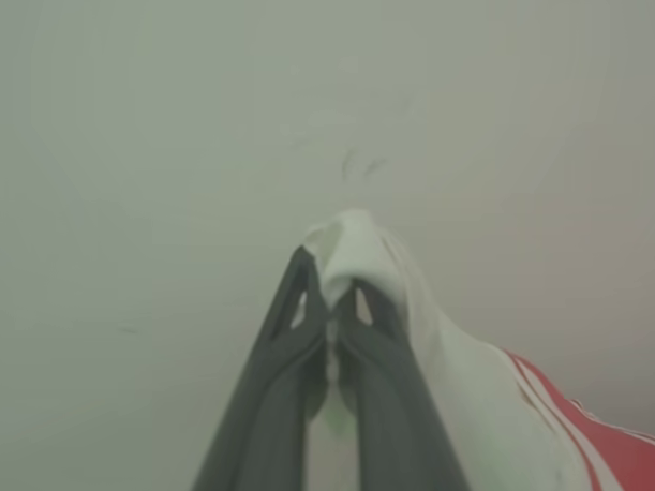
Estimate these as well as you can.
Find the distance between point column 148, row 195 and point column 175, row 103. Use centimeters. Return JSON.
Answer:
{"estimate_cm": 4.7}
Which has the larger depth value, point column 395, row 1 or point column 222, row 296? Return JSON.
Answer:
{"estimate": "point column 222, row 296"}
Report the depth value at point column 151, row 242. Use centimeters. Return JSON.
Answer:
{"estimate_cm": 26.6}
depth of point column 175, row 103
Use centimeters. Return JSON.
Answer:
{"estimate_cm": 24.2}
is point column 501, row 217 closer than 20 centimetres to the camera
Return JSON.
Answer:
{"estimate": false}
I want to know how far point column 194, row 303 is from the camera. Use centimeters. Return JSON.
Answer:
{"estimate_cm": 28.0}
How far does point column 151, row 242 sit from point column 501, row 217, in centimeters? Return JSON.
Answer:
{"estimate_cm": 17.7}
